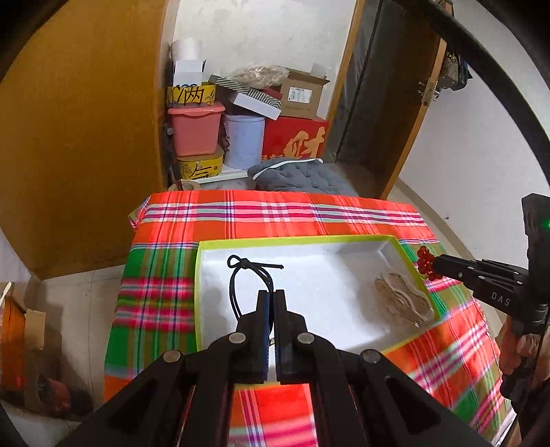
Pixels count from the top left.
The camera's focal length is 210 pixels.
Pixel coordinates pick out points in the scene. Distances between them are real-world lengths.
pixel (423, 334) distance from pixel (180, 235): 35.9 centimetres
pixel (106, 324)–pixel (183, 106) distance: 86.2 centimetres
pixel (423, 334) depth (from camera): 21.2 centimetres
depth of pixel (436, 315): 20.1 centimetres
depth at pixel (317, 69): 78.4 centimetres
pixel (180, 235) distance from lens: 26.4 centimetres
